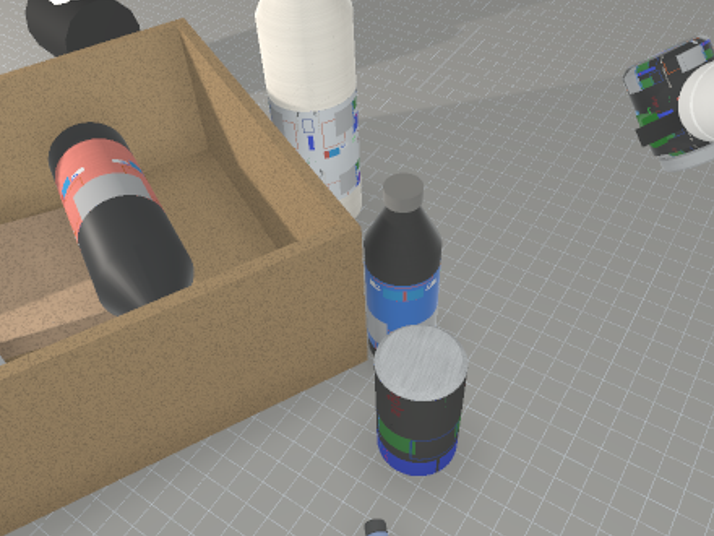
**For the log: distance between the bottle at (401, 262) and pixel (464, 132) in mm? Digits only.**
390

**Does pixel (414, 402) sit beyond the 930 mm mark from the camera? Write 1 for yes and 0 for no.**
0

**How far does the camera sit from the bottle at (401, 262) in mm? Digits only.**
520

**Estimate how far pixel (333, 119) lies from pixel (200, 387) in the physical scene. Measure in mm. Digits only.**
285

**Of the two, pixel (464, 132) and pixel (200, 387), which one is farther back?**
pixel (464, 132)

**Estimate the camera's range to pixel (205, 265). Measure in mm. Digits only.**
715

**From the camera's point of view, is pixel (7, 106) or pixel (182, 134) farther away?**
pixel (182, 134)

